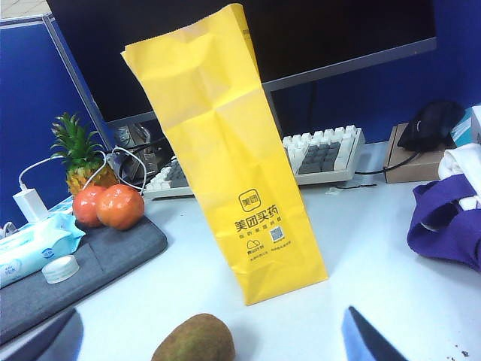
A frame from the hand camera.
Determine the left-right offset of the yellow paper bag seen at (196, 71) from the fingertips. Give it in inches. left: 1.4 inches
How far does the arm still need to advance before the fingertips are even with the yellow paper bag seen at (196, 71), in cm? roughly 22.7 centimeters
